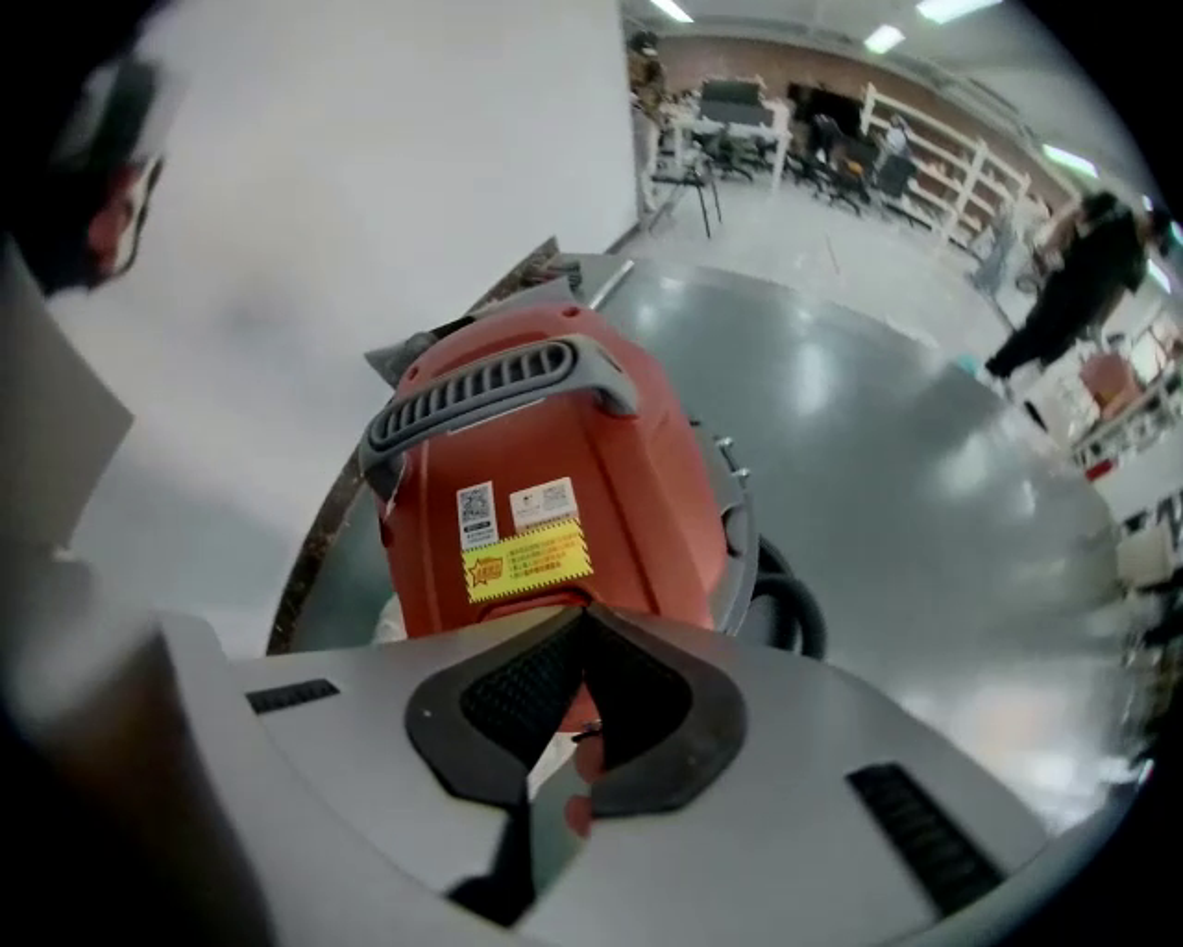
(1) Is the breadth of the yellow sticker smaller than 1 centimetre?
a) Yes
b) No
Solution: b) No
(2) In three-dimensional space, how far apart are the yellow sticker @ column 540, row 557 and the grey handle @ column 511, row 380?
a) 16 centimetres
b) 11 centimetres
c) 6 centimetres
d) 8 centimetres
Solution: d) 8 centimetres
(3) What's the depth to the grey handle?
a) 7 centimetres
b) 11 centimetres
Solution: b) 11 centimetres
